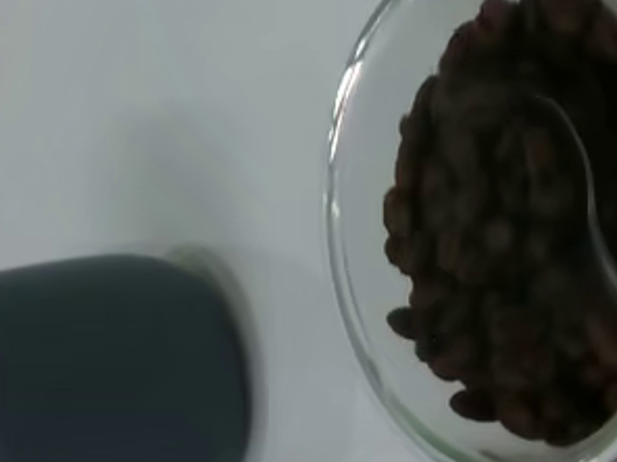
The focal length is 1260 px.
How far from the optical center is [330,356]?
1.212 feet

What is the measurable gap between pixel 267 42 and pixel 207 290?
82mm

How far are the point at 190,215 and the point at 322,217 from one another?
7.6 cm

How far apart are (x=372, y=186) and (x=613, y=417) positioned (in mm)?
72

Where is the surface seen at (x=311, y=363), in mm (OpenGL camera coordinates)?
(1, -39, -377)

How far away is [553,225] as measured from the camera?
0.684 ft

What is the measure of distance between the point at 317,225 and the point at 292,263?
18mm

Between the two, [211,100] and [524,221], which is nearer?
[524,221]

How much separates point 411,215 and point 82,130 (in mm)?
295

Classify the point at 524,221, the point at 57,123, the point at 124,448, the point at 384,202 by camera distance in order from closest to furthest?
the point at 524,221, the point at 384,202, the point at 124,448, the point at 57,123

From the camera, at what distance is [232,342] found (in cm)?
40.2

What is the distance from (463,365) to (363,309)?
0.097 ft

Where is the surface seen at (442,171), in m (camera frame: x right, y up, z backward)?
(0.024, 0.011, -0.225)

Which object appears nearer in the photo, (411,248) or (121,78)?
(411,248)

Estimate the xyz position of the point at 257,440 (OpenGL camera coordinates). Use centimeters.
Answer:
(-1.6, -6.6, -40.1)

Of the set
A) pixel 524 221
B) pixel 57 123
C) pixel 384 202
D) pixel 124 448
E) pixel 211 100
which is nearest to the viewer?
pixel 524 221

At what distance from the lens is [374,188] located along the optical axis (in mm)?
248

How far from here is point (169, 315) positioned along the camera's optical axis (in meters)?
0.390

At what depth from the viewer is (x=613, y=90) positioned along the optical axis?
0.207 meters

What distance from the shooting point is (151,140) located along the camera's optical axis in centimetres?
45.4

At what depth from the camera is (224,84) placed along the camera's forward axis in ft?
1.357

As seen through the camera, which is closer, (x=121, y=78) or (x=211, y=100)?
(x=211, y=100)

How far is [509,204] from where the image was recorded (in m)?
0.214
